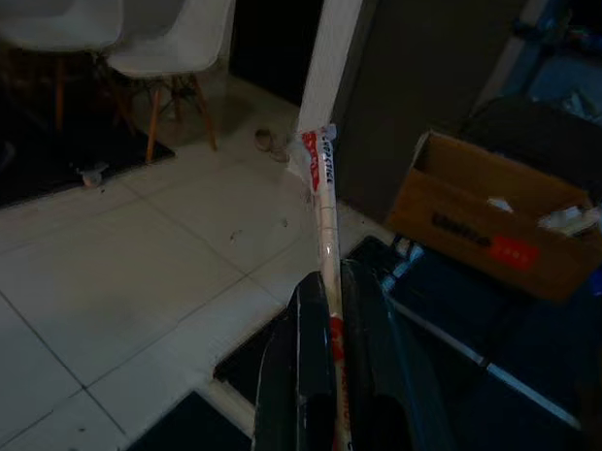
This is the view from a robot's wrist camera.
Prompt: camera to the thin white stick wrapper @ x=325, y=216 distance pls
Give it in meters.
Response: About 0.105 m.

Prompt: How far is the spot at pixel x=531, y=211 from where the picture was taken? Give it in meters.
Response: Maybe 1.030 m.

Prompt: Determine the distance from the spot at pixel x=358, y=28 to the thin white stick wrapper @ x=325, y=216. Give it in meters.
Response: Just about 1.369 m.

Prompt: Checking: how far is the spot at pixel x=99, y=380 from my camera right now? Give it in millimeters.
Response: Looks like 902 mm.

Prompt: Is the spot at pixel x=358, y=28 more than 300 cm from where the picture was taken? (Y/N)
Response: N

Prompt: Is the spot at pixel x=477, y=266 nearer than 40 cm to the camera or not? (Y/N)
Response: N

